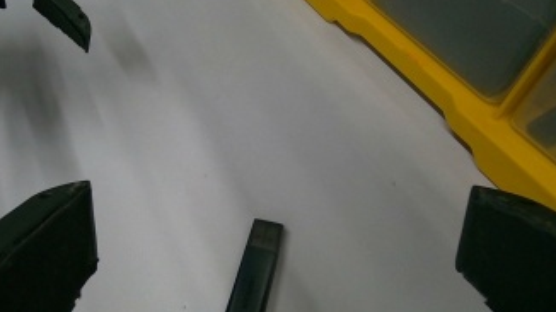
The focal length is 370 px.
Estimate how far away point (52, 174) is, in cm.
23.8
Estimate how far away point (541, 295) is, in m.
0.070
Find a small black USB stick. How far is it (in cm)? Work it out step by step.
Location: (253, 285)
Opposite edges: (236, 279), (270, 289)
Span in pixels = √((270 - 236)² + (289 - 279)²) = 35 px
True span ≈ 1.7 cm
Depth = focal length × true span / span in pixels = 370 × 1.7 / 35 = 18.0 cm
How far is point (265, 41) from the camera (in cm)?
27.5
